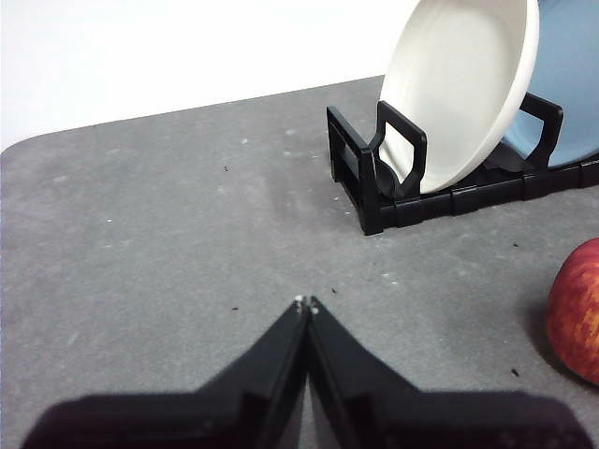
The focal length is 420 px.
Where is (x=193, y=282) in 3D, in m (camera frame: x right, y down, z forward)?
(-0.090, 0.046, 0.336)

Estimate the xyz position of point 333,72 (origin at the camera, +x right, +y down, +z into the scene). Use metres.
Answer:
(0.049, -0.278, 0.773)

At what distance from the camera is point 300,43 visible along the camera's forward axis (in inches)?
28.99

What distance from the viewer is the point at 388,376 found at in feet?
0.274

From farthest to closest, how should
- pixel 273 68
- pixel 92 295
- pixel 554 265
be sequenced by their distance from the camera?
1. pixel 273 68
2. pixel 92 295
3. pixel 554 265

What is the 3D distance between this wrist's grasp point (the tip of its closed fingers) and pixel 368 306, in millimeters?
170

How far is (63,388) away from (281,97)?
58.0 cm

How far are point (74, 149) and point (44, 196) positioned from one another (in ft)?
0.511

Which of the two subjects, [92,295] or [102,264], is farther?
[102,264]

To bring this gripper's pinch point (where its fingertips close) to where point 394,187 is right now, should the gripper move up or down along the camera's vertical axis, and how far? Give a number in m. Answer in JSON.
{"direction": "up", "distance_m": 0.060}

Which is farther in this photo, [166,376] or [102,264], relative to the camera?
[102,264]

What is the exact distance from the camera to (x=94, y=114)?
0.726 meters

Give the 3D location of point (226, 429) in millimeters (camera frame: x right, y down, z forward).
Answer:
(-10, 25, 52)

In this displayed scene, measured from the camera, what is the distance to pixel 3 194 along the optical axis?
0.524 meters

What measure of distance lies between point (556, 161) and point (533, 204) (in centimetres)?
4.1

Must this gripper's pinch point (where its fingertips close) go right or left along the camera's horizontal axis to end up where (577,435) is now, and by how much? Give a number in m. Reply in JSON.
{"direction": "right", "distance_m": 0.033}

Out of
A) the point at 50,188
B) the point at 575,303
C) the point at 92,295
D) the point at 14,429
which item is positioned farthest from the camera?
the point at 50,188

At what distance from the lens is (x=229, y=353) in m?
0.273

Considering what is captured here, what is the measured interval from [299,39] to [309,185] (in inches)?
15.49

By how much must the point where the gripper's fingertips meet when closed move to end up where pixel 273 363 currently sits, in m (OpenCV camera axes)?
(-0.007, 0.002, -0.044)

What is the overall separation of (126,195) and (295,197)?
197 millimetres

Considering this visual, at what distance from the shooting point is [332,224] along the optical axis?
38.6cm

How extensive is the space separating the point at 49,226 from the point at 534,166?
0.473 meters

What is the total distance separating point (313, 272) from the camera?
0.332 m

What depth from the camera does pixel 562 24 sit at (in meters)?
0.420

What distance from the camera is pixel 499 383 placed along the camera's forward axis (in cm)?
23.3

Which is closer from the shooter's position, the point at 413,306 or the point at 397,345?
the point at 397,345
